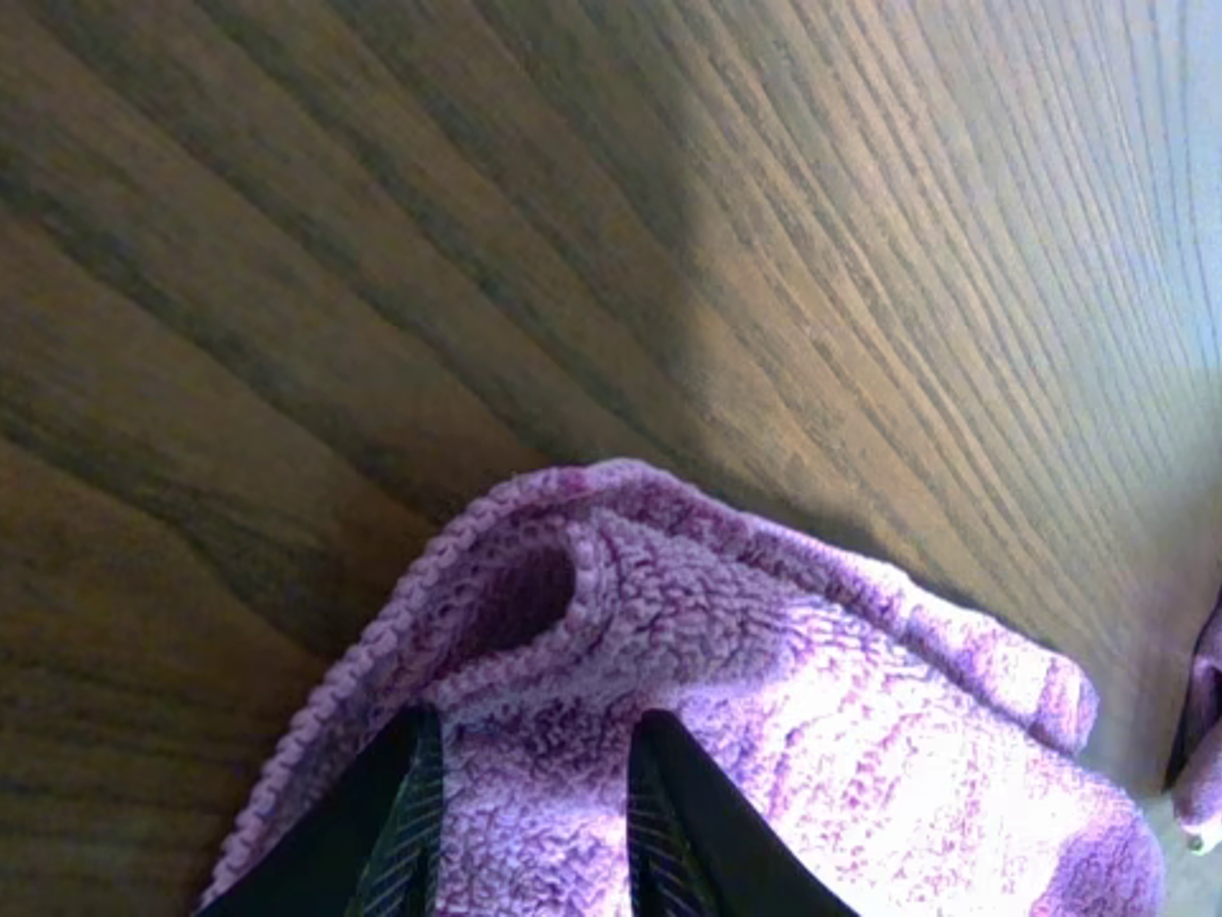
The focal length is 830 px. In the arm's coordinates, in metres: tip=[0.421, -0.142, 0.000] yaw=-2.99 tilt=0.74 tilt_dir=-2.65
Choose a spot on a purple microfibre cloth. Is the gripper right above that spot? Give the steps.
Purple microfibre cloth: at (607, 599)
Where the gripper would land: (490, 734)
Error right in the picture ~ 0.012 m
Error up in the picture ~ 0.016 m
Picture right, in the arm's axes = (cos(yaw), sin(yaw)) = (cos(-2.99), sin(-2.99)) = (-0.989, -0.151)
Picture up, in the arm's axes = (-sin(yaw), cos(yaw)) = (0.151, -0.989)
Move = error right * picture right + error up * picture up = 0.012 * (-0.989, -0.151) + 0.016 * (0.151, -0.989) = (-0.009, -0.018) m
Target = tip + move = (0.421, -0.142) + (-0.009, -0.018) = (0.412, -0.160) m
Length of the move = sqrt((-0.009)**2 + (-0.018)**2) = 0.02012 m
Lined up (within 0.02 m)? 0.02012 >= 0.02, so no
